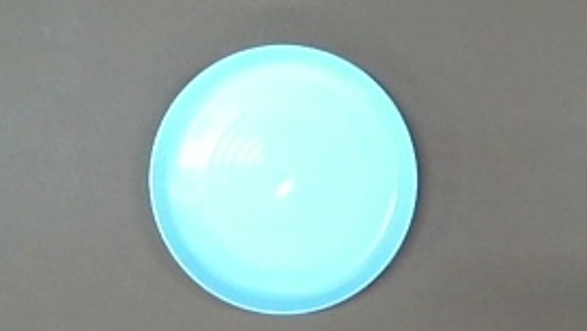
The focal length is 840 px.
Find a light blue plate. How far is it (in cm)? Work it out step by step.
Position in the image: (287, 179)
Edge pixels: (149, 180), (418, 180)
Size in the image = 418 - 149 = 269 px
Real size ≈ 18.7 cm
Depth = focal length × real size / size in the image = 840 × 18.7 / 269 = 58.4 cm
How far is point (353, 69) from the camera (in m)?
0.572
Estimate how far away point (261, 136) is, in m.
0.585
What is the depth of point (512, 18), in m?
0.583
